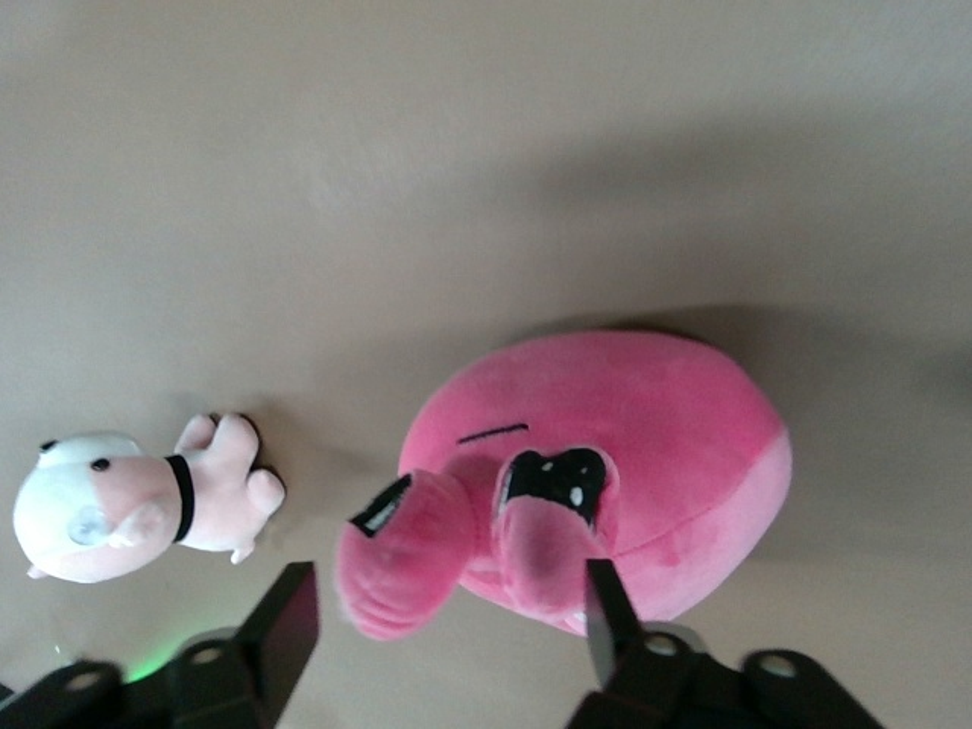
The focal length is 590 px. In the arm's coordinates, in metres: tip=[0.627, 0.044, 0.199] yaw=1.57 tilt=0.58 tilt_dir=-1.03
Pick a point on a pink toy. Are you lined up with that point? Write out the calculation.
Pink toy: pixel (626, 447)
Going straight down, the gripper lands at: (502, 519)
Gap right in the picture ≈ 0.024 m
Gap up in the picture ≈ 0.004 m
Picture right, in the arm's axes = (cos(yaw), sin(yaw)) = (cos(1.57), sin(1.57)) = (0.001, 1.000)
Picture up, in the arm's axes = (-sin(yaw), cos(yaw)) = (-1.000, 0.001)
Move = gap right * picture right + gap up * picture up = 0.024 * (0.001, 1.000) + 0.004 * (-1.000, 0.001) = (-0.004, 0.024) m
Goal = tip + move = (0.627, 0.044) + (-0.004, 0.024) = (0.623, 0.068) m
Length of the move = sqrt((-0.004)^2 + 0.024^2) = 0.024 m
Lined up (within 0.02 m)? 0.024 >= 0.02, so no
